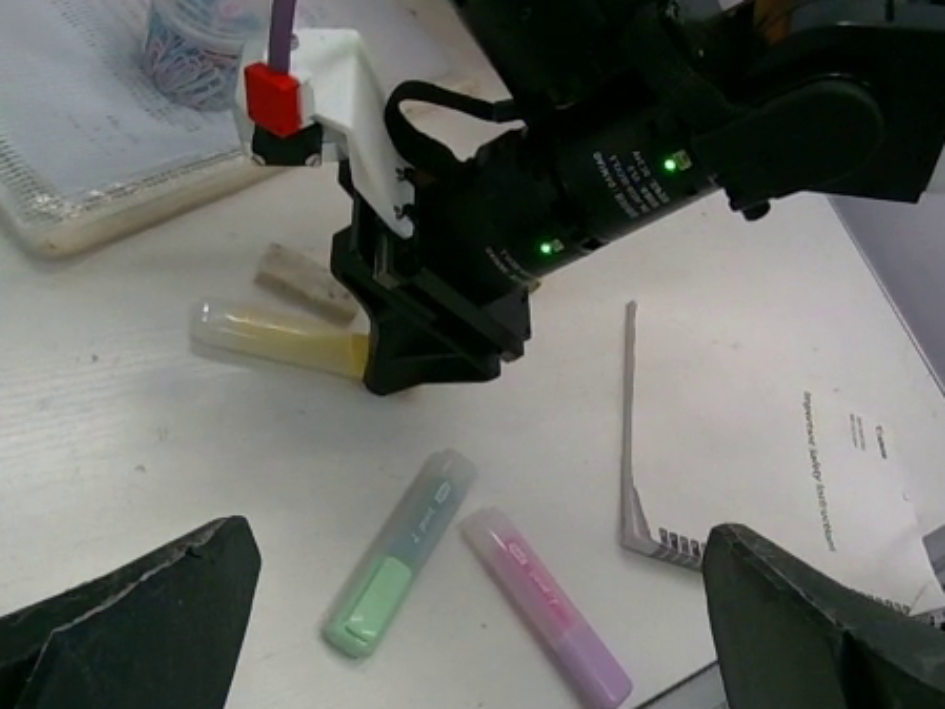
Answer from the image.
Operator: Measure longest side of the pink highlighter at <548, 611>. Use m. A rough figure will do. Reply in plain English.
Robot: It comes to about 0.12 metres.
Operator: Compared to 0.01 metres, is the pink highlighter at <548, 611> wider?
Robot: yes
Operator: From the pink highlighter at <548, 611>, how far is the green highlighter at <398, 554> (m)? A rough figure will do. Reply in plain English.
Robot: Best guess: 0.08 metres.
